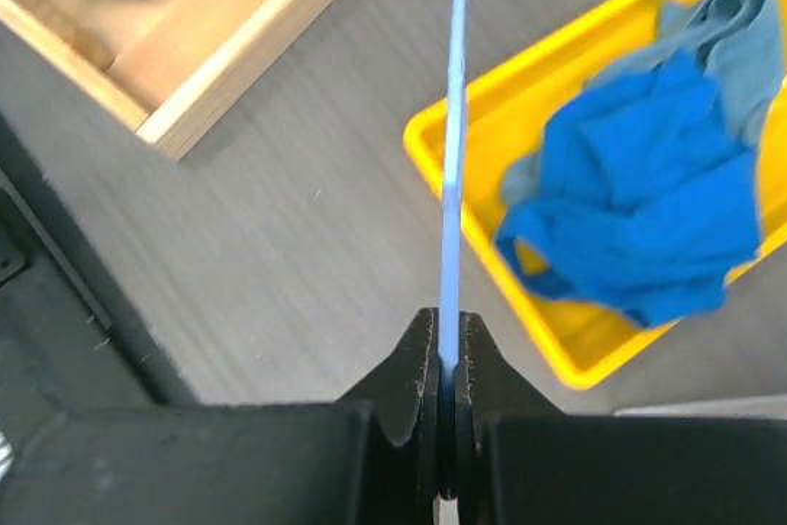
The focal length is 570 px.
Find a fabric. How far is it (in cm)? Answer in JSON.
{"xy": [641, 215], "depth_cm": 40.4}
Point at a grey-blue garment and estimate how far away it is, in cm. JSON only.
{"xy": [731, 32], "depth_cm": 48.2}
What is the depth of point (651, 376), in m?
0.498
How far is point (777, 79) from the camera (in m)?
0.472
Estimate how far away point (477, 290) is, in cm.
49.0
